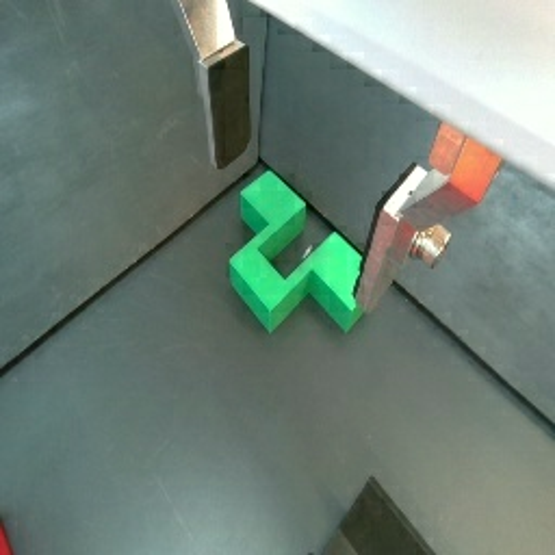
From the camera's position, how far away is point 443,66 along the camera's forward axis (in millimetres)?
64

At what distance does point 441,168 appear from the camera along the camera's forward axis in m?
0.099

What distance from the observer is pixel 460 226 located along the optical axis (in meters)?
0.319

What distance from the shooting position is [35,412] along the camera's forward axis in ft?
0.964

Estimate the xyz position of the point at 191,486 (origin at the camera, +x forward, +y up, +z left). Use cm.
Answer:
(26.7, -12.3, 6.3)

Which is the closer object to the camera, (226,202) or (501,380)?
(501,380)

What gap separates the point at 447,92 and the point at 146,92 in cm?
35.9

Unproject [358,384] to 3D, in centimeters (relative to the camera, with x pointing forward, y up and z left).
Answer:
(30.6, -7.1, -7.9)

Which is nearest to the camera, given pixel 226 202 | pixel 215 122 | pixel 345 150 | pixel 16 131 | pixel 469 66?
pixel 469 66

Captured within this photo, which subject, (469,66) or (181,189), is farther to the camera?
(181,189)

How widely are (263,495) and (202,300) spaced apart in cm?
15.3

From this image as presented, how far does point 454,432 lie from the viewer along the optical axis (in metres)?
0.286

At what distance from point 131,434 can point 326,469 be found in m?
0.164

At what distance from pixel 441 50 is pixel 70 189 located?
349 millimetres

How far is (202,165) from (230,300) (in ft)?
0.430

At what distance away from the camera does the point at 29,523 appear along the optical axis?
0.255m

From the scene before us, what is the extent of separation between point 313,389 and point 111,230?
0.770 ft

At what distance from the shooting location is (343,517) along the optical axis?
25.7 cm

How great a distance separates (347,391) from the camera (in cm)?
30.4

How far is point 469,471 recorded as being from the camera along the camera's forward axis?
0.893 ft

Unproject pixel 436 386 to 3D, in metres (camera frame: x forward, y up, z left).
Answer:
(0.305, -0.073, -0.150)

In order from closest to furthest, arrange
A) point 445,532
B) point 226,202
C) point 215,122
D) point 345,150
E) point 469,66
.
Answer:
point 469,66, point 215,122, point 445,532, point 345,150, point 226,202
